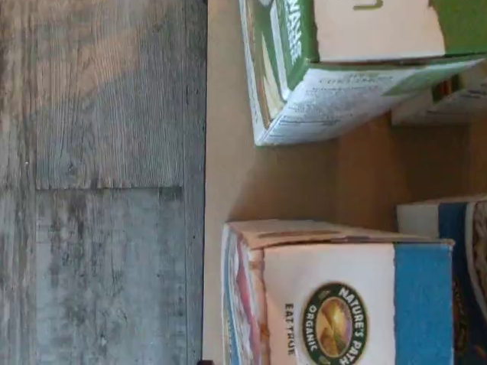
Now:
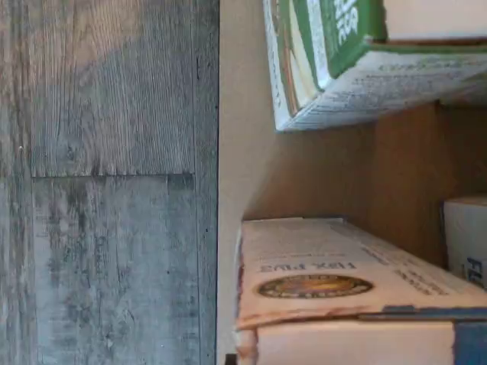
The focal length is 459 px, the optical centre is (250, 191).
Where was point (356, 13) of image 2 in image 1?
[300, 44]
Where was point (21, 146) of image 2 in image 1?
[28, 162]
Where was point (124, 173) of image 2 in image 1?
[120, 186]
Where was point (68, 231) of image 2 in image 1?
[68, 238]
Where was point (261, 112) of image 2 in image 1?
[242, 129]
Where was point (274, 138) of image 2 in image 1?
[253, 152]
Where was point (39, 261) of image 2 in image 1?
[40, 265]
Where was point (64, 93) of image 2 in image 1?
[68, 115]
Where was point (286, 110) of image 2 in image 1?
[261, 123]
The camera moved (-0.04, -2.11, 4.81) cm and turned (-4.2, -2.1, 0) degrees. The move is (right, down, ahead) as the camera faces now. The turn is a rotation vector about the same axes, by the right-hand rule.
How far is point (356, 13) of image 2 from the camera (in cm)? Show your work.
In image 1: (300, 44)
Lens distortion: small
With the camera's turn undone = (300, 44) rotated by (4.2, 2.1, 0) degrees = (319, 5)
Shift in x = 319 - 356 = -37 px
Pixels from centre = 319 - 250 = 69 px
Depth = (focal length × move right - pixels from centre × move ahead) / shift = (459 × (-0.04) - 69 × 4.81) / (-37) = (-18.36 - 331.89) / (-37) = -350.25 / (-37) = 9.5 cm
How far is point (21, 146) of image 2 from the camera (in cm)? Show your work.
In image 1: (28, 162)
Lens distortion: small
With the camera's turn undone = (28, 162) rotated by (4.2, 2.1, 0) degrees = (47, 129)
Shift in x = 47 - 21 = 26 px
Pixels from centre = 47 - 250 = -203 px
Depth = (focal length × move right - pixels from centre × move ahead) / shift = (459 × (-0.04) - (-203) × 4.81) / 26 = (-18.36 - (-976.43)) / 26 = 958.07 / 26 = 36.8 cm
